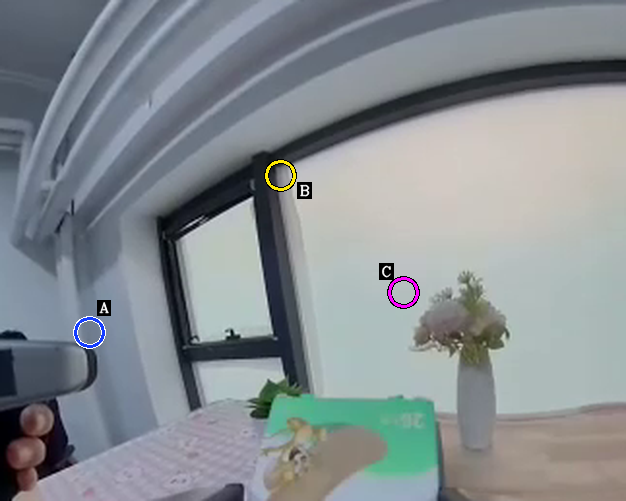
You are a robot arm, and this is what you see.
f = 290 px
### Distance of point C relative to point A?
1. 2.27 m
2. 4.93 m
1. 2.27 m

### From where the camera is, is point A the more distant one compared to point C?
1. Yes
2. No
1. Yes

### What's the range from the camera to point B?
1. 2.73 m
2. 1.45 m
2. 1.45 m

